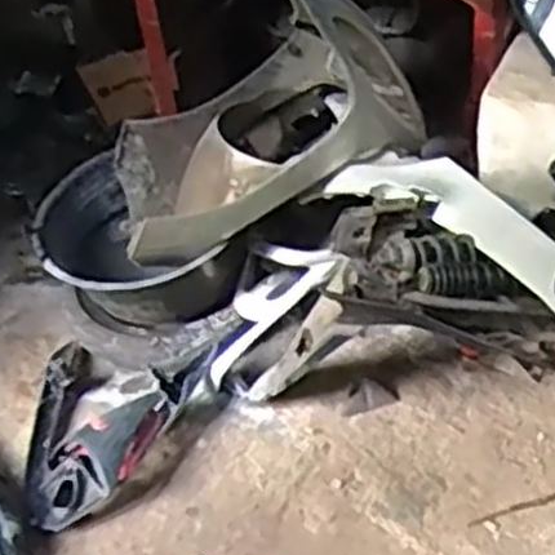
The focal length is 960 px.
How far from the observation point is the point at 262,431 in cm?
177.0

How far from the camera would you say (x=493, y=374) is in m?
1.79

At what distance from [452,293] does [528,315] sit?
12.4cm

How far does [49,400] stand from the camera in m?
1.80

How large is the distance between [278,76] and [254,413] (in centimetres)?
69.4

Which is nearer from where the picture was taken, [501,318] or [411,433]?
[501,318]

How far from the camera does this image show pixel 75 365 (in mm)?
1898

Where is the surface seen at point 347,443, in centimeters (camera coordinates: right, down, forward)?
(12.8, 30.0, 175.1)

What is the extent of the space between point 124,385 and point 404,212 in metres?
0.68

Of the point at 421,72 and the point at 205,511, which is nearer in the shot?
the point at 205,511

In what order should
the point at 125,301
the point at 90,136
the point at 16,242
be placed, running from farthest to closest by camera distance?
the point at 90,136, the point at 16,242, the point at 125,301

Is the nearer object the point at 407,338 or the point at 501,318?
the point at 501,318

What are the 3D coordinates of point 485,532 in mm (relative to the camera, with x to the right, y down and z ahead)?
(343, 418, 1582)

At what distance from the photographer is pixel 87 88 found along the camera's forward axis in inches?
96.88

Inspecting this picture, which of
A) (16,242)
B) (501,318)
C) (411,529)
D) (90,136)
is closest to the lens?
(501,318)

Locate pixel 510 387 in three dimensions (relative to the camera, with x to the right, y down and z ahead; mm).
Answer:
(433, 205, 1771)

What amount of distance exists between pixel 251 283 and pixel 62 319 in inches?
16.44

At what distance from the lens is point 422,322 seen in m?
1.45

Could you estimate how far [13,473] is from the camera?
177.2cm

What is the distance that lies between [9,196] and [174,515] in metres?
1.02

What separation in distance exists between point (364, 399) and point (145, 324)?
1.454 ft

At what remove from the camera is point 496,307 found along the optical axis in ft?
4.71

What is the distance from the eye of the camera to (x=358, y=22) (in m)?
1.68
